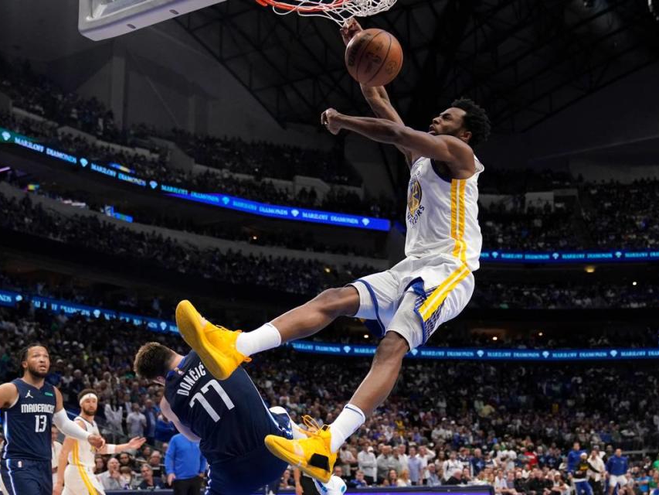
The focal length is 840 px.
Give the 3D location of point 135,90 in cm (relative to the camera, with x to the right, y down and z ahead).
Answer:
(-847, -684, 3644)

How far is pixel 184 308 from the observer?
438 centimetres

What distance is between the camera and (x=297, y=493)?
35.0ft

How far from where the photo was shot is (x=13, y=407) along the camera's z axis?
283 inches

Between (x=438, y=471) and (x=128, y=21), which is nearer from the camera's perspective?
(x=128, y=21)

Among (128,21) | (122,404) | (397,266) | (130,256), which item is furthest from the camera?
(130,256)

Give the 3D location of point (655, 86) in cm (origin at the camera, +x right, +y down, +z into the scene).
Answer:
(1606, -794, 4127)

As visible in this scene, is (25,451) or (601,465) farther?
(601,465)

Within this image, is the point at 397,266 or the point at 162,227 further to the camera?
the point at 162,227

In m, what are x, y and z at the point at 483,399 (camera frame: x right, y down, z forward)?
(6.17, 6.09, 33.54)

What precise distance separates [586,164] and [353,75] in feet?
129

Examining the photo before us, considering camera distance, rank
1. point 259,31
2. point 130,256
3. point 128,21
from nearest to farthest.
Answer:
point 128,21 < point 130,256 < point 259,31

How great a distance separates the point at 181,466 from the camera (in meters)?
10.5

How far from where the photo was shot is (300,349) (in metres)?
34.5

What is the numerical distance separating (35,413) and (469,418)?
24.8m

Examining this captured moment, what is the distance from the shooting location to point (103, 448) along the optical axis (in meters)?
8.96

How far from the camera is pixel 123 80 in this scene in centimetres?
3594

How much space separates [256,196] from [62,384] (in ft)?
59.0

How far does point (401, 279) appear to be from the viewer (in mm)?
5300

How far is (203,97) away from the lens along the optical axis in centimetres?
3877

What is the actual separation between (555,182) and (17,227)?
25530mm

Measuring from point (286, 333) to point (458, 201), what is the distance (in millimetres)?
1491

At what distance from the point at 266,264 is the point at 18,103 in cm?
1170
